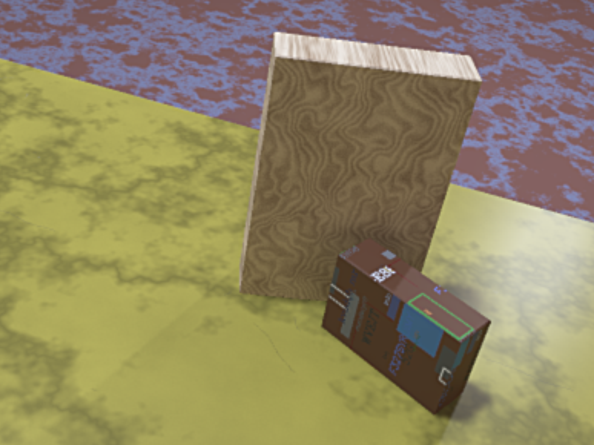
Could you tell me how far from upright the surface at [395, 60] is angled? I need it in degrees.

90

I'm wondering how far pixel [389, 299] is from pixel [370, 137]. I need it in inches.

3

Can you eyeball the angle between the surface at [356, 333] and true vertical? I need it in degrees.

0

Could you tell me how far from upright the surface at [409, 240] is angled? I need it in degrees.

0

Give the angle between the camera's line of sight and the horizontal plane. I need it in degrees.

35

